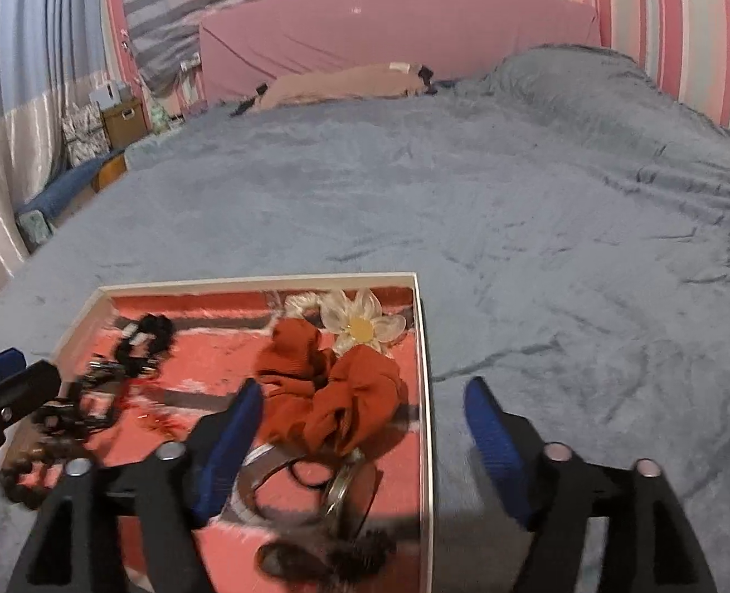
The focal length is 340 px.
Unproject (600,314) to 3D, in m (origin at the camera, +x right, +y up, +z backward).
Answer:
(0.207, -0.016, -0.252)

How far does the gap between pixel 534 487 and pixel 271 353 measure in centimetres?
15.0

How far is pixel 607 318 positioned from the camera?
247 mm

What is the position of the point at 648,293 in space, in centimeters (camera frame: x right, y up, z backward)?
(28.4, 0.3, -25.8)

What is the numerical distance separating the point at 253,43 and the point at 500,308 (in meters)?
1.682

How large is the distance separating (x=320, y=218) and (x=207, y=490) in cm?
37.2

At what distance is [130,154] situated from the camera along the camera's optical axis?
137.2 centimetres

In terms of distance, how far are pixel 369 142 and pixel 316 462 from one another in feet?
1.977

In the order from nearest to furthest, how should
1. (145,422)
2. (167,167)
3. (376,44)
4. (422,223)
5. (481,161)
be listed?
(145,422) < (422,223) < (481,161) < (167,167) < (376,44)

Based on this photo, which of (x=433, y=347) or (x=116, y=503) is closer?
(x=116, y=503)

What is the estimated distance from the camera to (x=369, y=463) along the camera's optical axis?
15.8cm

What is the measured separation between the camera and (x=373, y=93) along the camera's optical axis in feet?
3.713

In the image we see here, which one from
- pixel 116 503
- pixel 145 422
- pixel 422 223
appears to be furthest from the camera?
pixel 422 223

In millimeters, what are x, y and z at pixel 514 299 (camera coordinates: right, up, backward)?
(129, -3, -279)

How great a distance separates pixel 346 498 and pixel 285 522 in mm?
55

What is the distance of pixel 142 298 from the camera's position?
297mm

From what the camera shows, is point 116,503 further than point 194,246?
No

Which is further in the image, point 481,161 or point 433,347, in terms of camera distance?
point 481,161

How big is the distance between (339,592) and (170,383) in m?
0.198

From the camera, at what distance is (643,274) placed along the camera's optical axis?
0.279 metres

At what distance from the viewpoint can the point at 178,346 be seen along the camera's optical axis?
269 mm

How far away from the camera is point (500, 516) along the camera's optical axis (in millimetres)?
151

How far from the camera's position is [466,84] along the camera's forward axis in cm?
116.6
